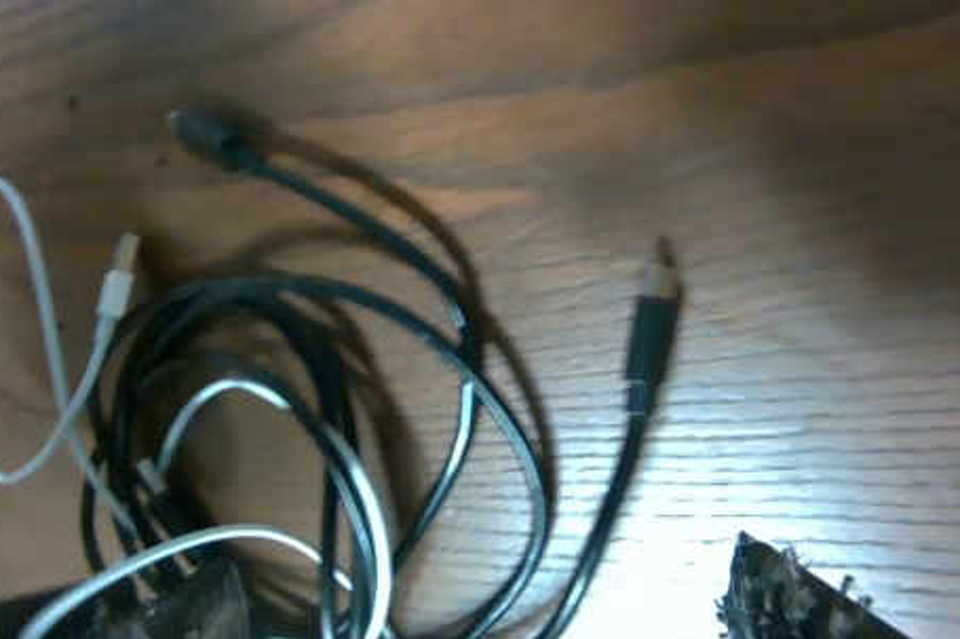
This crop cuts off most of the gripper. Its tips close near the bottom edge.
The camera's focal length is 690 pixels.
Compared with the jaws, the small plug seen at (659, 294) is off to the right.
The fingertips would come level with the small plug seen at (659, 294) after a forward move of 0.070 m.
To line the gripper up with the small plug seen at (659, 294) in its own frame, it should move 0.041 m right and 0.026 m up.
